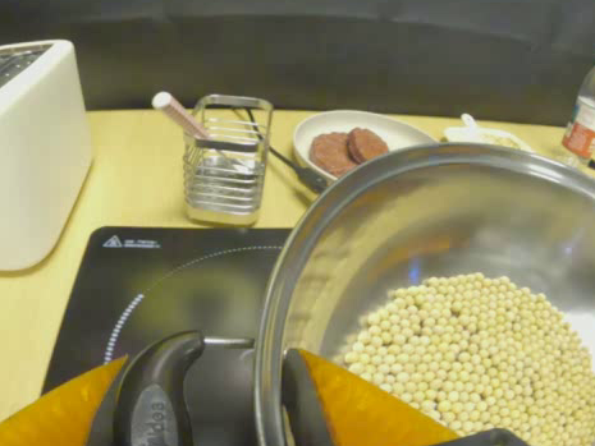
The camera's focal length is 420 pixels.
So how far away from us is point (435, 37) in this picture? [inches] 23.0 inches
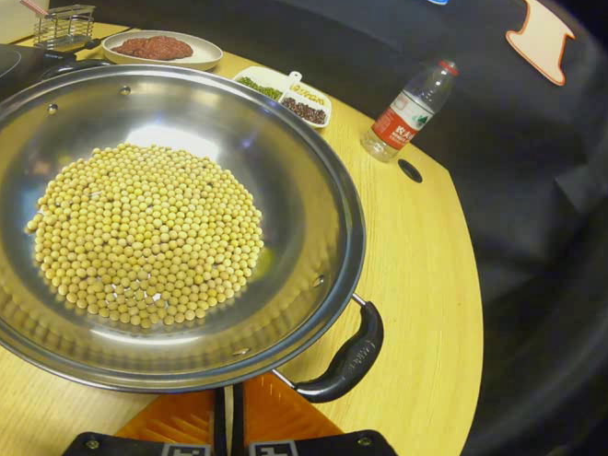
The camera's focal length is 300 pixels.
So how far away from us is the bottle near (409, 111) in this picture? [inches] 15.1 inches
